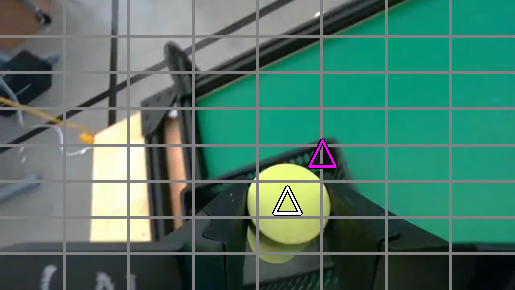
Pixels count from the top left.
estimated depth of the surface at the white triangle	9 cm.
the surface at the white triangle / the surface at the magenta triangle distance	16 cm.
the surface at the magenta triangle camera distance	24 cm.
